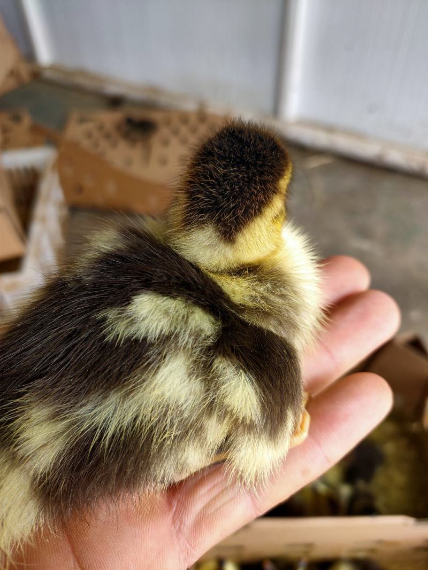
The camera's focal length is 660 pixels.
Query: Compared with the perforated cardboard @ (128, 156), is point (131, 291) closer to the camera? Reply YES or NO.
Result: YES
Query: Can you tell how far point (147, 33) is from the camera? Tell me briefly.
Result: The camera is 124.4 cm from point (147, 33).
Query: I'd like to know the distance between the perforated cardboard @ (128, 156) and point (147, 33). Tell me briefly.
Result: Approximately 45.2 cm.
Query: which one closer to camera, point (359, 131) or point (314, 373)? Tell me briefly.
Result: Closer: point (314, 373)
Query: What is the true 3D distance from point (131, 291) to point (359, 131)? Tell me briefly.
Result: ~81.4 cm
